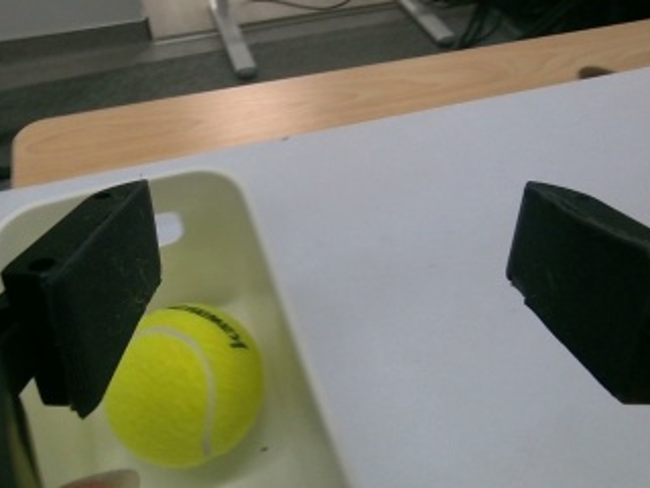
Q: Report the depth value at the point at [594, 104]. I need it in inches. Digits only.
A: 15.9
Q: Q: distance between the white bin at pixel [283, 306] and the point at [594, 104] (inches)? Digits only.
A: 15.2
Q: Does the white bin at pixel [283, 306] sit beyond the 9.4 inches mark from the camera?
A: No
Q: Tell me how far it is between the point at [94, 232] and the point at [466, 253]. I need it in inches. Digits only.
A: 9.9
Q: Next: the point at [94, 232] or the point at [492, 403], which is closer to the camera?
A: point at [94, 232]
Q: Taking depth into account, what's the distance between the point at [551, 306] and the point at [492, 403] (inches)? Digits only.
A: 6.6
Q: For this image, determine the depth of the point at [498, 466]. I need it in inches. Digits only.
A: 8.5
